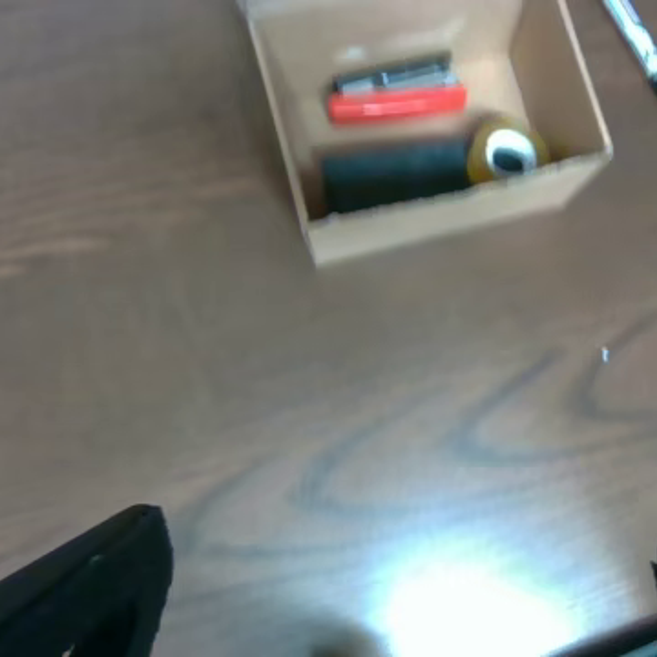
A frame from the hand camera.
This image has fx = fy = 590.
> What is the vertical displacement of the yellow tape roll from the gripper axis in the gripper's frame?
0.3cm up.
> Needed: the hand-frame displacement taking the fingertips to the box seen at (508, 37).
7.3cm right; 7.4cm up; 42.3cm forward.
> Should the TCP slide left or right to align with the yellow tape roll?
Right.
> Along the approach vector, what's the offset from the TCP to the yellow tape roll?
35.7cm.
